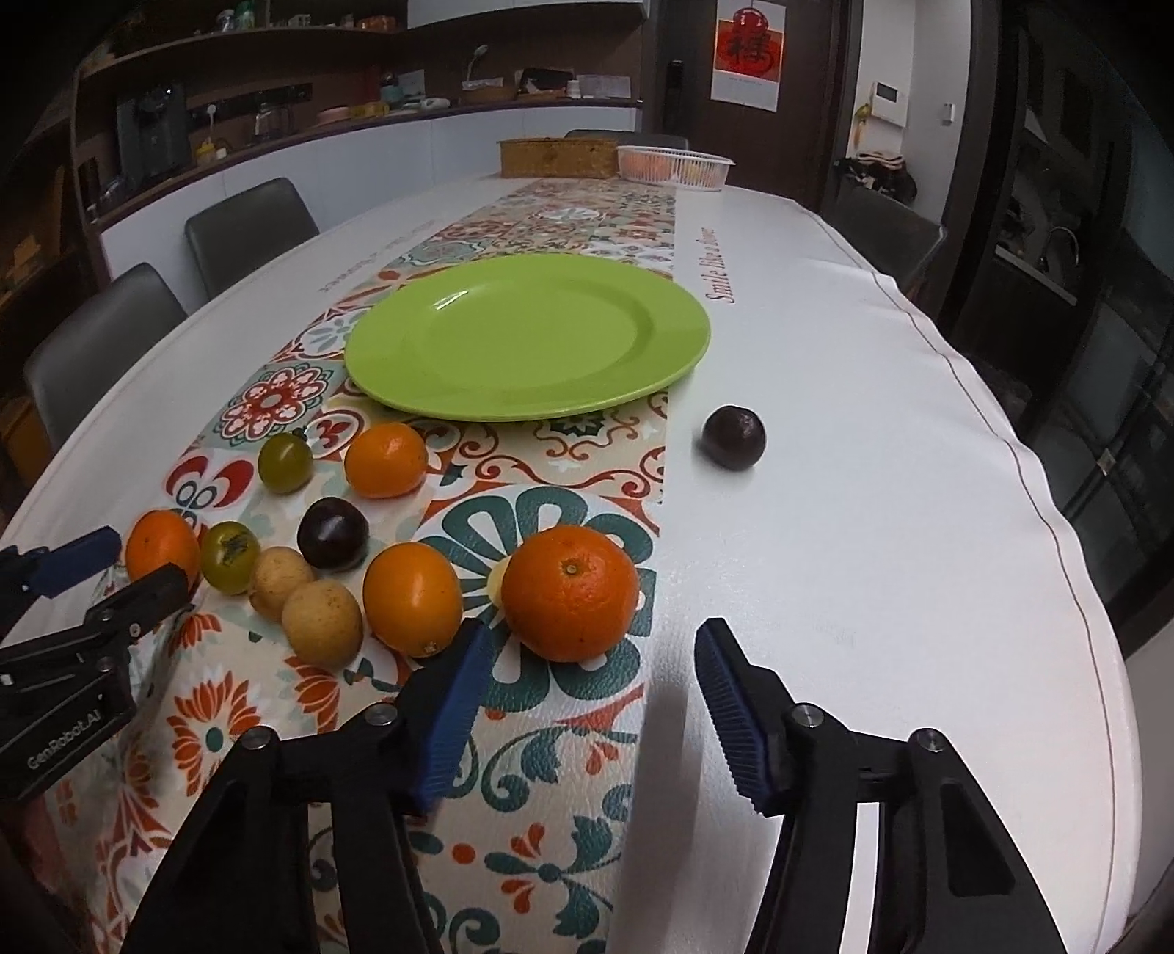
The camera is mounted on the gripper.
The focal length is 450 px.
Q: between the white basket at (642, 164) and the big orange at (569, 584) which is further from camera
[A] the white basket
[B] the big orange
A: [A]
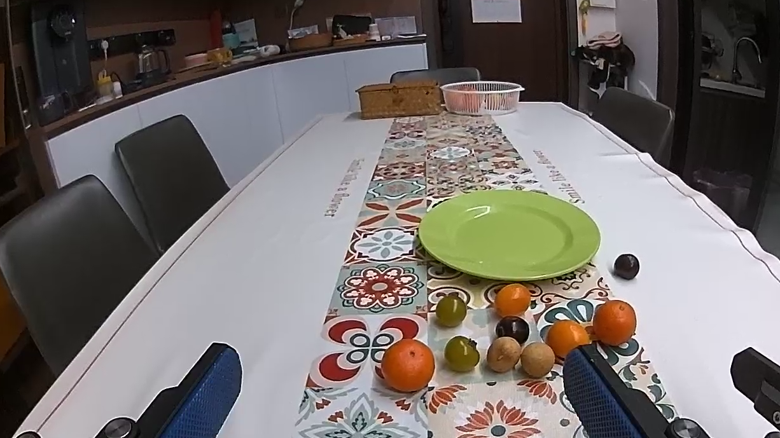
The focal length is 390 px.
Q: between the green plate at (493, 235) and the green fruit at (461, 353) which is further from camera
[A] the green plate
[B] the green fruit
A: [A]
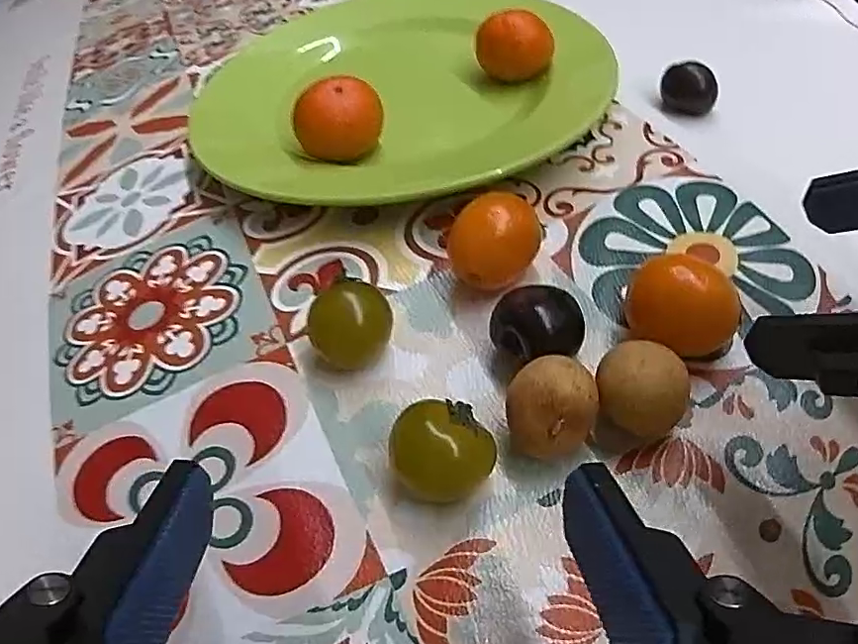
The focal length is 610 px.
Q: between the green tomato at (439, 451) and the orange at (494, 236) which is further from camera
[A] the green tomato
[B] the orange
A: [B]
